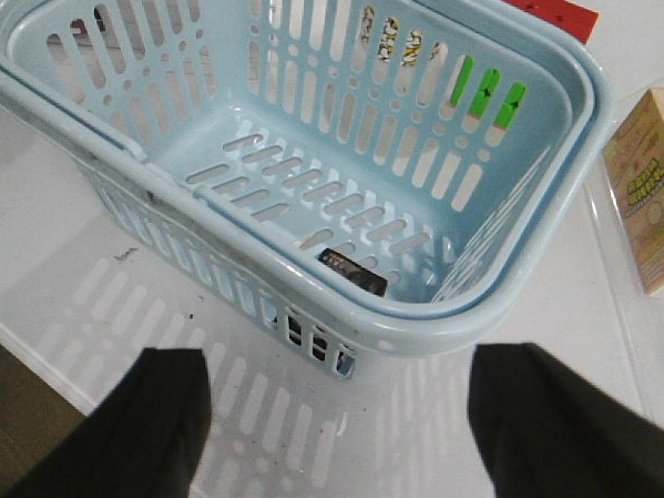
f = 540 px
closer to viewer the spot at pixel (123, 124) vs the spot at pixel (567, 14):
the spot at pixel (123, 124)
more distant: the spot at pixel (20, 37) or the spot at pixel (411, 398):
the spot at pixel (411, 398)
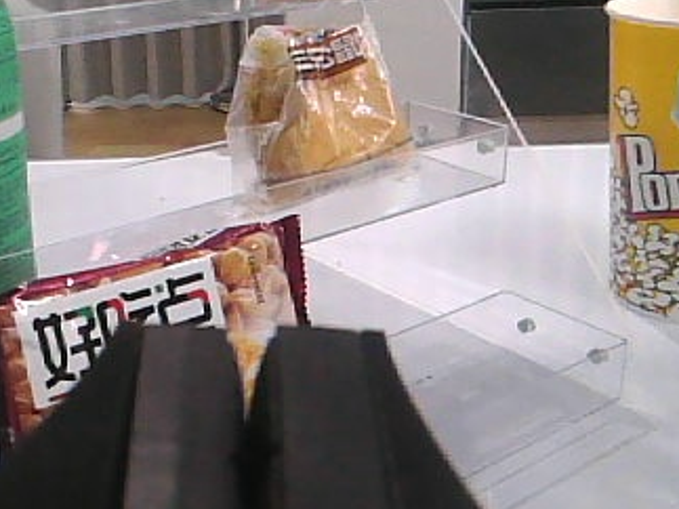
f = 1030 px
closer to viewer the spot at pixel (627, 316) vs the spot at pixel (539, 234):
the spot at pixel (627, 316)
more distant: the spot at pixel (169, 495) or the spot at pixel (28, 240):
the spot at pixel (28, 240)
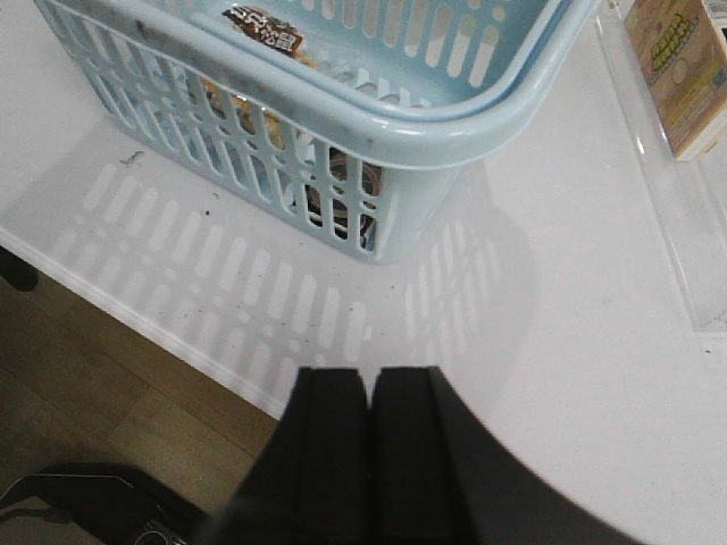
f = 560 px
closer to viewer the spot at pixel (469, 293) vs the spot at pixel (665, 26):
the spot at pixel (469, 293)
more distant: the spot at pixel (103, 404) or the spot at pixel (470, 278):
the spot at pixel (103, 404)
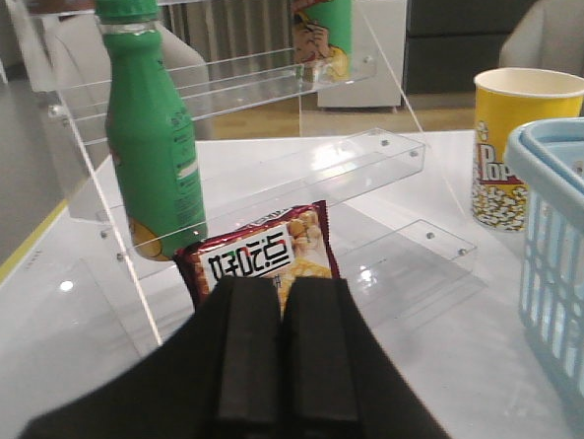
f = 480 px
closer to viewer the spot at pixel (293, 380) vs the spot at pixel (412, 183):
the spot at pixel (293, 380)
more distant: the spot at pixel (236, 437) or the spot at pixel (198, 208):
the spot at pixel (198, 208)
